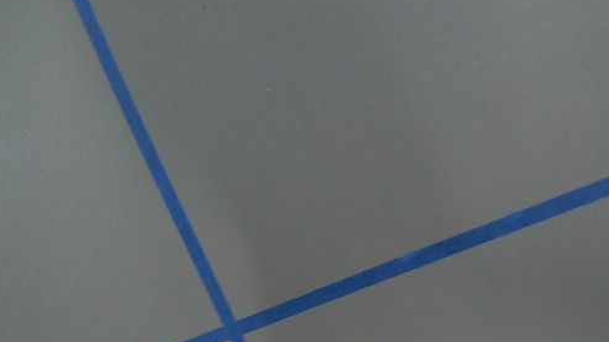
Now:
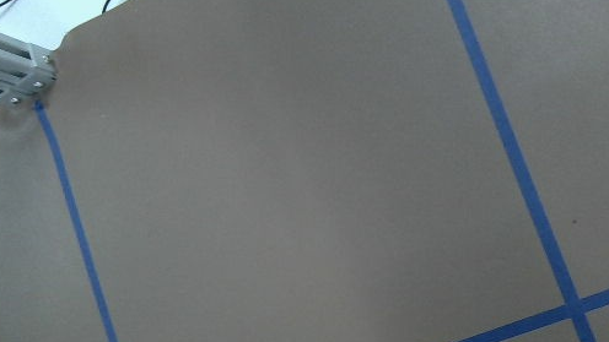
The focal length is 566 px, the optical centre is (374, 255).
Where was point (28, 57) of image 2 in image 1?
out of view
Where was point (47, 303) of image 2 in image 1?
[46, 126]
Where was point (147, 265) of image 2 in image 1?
[211, 52]
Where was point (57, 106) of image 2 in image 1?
out of view
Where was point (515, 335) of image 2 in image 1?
out of view
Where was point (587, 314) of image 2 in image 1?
out of view
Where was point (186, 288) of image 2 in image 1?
[278, 83]
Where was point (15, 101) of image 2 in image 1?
out of view
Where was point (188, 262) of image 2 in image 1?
[280, 42]
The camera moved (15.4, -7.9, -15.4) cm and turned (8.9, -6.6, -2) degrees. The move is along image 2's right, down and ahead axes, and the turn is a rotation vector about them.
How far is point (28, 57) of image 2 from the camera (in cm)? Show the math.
In image 1: out of view, so can't triangulate
Depth ≈ 53.2 cm
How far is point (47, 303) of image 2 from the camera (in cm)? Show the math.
In image 1: (46, 126)
Lens distortion: small
Without the rotation = (46, 126) rotated by (-8.9, 6.6, 2) degrees = (137, 211)
Parallax in y = 211 − 303 = -92 px
Pixels from centre = 211 − 255 = -44 px
Depth = (focal length × move down − pixels from centre × move ahead) ÷ parallax = (566 × (-7.9) − (-44) × (-15.4)) ÷ (-92) = (-4471.4 − 677.6) ÷ (-92) = -5149 ÷ (-92) = 56.0 cm
